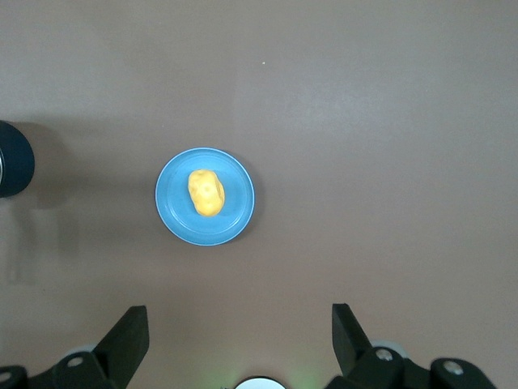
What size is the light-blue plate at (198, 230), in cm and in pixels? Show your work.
Actual size ≈ 19.7 cm
Edge pixels: (205, 147), (205, 245)
Size in the image = 245 - 147 = 98 px
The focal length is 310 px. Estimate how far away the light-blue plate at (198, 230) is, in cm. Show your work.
Distance from the camera = focal length × actual size / size in the image = 310 × 19.7 / 98 = 62.3 cm
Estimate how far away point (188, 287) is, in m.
0.681
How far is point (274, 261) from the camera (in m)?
0.663
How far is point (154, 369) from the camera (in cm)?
72.1
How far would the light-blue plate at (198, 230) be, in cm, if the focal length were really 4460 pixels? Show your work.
Distance from the camera = focal length × actual size / size in the image = 4460 × 19.7 / 98 = 896.6 cm
